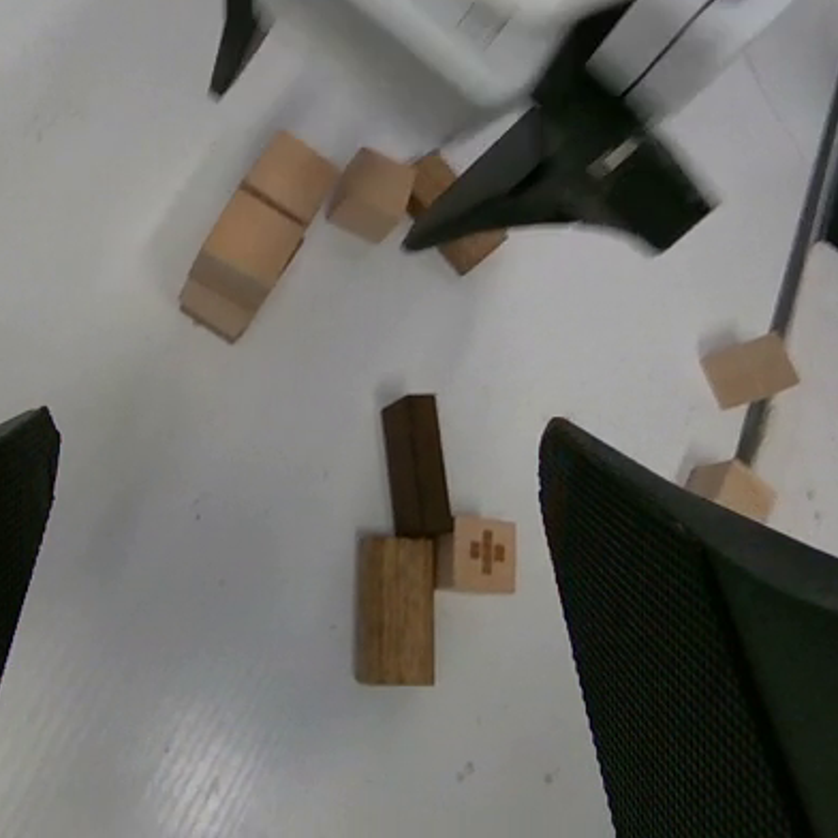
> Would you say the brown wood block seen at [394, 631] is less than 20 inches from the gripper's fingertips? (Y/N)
Y
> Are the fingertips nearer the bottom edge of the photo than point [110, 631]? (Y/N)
N
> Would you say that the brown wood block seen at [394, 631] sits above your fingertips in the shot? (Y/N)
N
